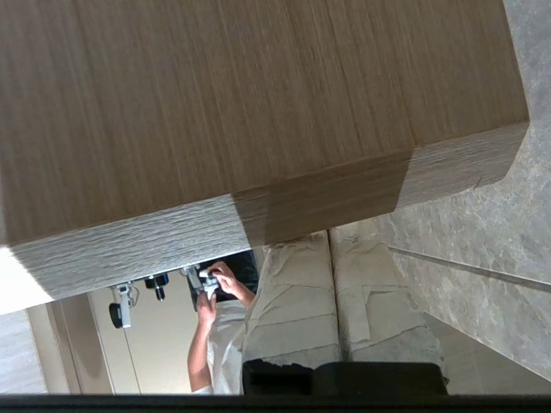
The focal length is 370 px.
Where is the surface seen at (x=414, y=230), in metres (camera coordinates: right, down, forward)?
(0.128, 0.022, 0.335)

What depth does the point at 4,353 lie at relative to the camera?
1.210m

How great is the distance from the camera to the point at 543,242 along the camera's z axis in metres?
0.182

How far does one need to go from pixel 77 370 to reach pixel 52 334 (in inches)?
7.76

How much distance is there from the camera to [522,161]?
0.613 feet

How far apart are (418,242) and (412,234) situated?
0.48 inches

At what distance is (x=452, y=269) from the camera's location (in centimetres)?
28.2

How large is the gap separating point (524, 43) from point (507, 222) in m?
0.096

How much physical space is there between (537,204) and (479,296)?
97mm

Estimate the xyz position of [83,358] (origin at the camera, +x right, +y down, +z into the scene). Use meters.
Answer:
(-0.732, 0.580, 1.425)

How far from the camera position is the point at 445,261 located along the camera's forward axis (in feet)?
0.958

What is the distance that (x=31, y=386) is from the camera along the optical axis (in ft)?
3.965

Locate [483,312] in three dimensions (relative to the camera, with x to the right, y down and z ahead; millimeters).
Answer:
(147, 75, 253)

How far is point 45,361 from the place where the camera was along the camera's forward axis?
124.0 centimetres

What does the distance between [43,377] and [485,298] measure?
1433 mm

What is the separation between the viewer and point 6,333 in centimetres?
121.5

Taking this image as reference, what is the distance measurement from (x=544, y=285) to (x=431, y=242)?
12.0 cm

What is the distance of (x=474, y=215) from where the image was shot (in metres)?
0.236
